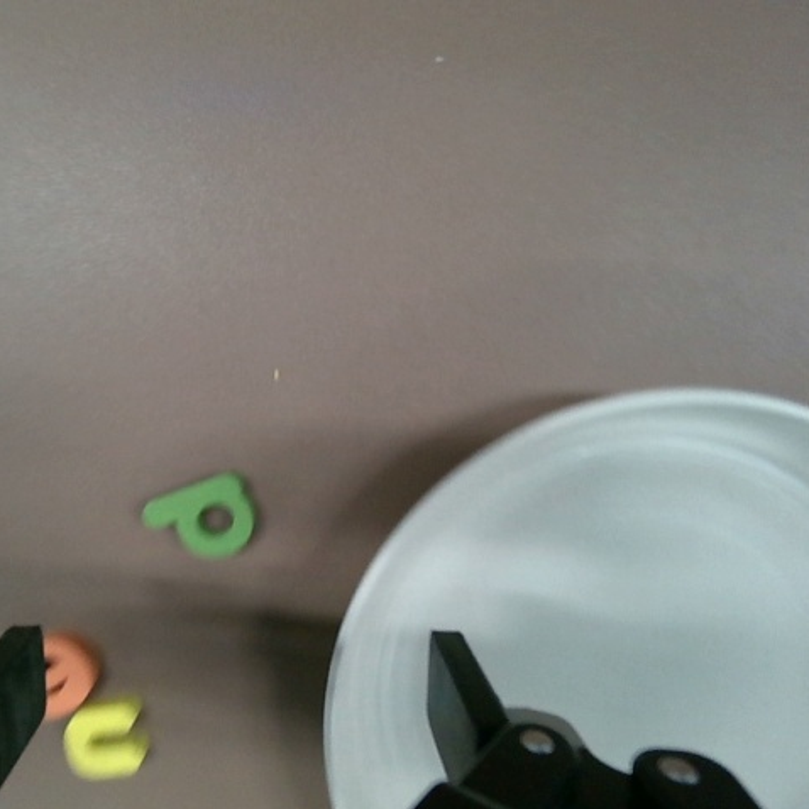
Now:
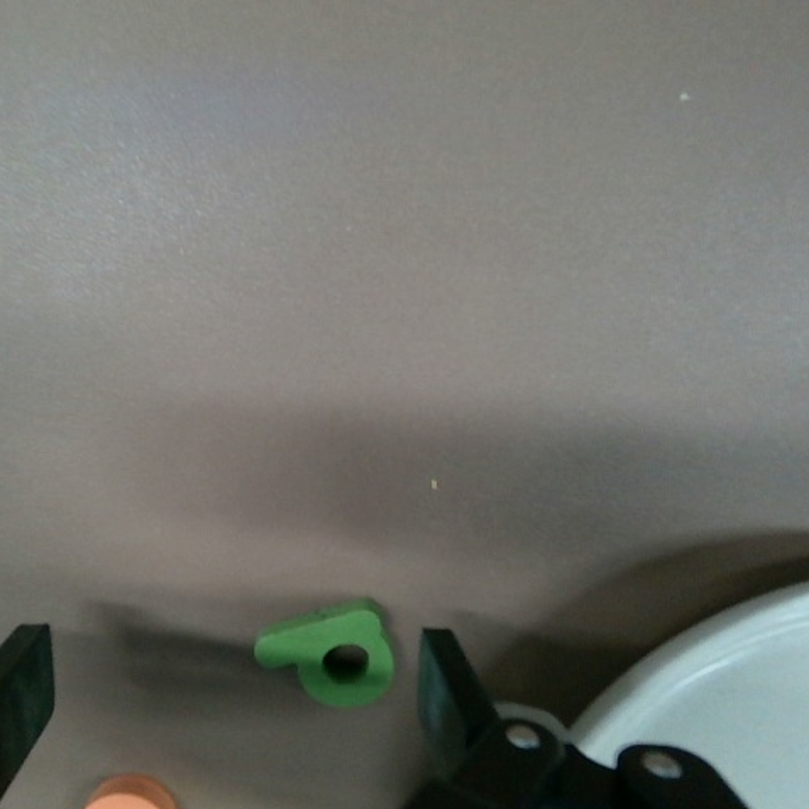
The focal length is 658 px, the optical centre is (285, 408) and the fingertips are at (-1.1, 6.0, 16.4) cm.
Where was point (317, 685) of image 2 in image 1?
[195, 539]
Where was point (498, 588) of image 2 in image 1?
[329, 458]
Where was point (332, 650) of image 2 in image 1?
[203, 509]
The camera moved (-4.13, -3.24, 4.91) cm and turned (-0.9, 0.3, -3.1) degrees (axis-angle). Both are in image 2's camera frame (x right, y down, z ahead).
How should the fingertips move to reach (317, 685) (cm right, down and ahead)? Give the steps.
Same point in image 1: (195, 539)
Lens distortion: small
Corrected for the turn = (195, 539) rotated by (0.9, -0.3, 3.1) degrees = (185, 523)
Shift in y = 523 − 685 = -162 px
Pixels from centre = 523 − 408 = 115 px
Depth = (focal length × move down − pixels from centre × move ahead) / shift = (658 × (-3.24) − 115 × 4.91) / (-162) = (-2131.92 − 564.65) / (-162) = -2696.57 / (-162) = 16.6 cm
Right of the camera = (x − centre x) × depth / focal length = (317 − 285) × 16.6 / 658 = 0.8 cm
Down from the camera = (y − centre y) × depth / focal length = (685 − 408) × 16.6 / 658 = 7.0 cm
Offset = (right, down, depth) − fingertips = (0.8, 7.0, 16.6) − (-1.1, 6.0, 16.4) = (1.9, 1.0, 0.2) cm
Between the fingers? maybe
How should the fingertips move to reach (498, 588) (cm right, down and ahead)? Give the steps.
Same point in image 1: (329, 458)
Lens distortion: small
Corrected for the turn = (329, 458) rotated by (0.9, -0.3, 3.1) degrees = (323, 450)
Shift in x = 323 − 498 = -175 px
Pixels from centre = 323 − 285 = 38 px
Depth = (focal length × move right − pixels from centre × move ahead) / shift = (658 × (-4.13) − 38 × 4.91) / (-175) = (-2717.54 − 186.58) / (-175) = -2904.12 / (-175) = 16.6 cm
Right of the camera = (x − centre x) × depth / focal length = (498 − 285) × 16.6 / 658 = 5.4 cm
Down from the camera = (y − centre y) × depth / focal length = (588 − 408) × 16.6 / 658 = 4.5 cm
Offset = (right, down, depth) − fingertips = (5.4, 4.5, 16.6) − (-1.1, 6.0, 16.4) = (6.5, -1.5, 0.2) cm
Between the fingers? no
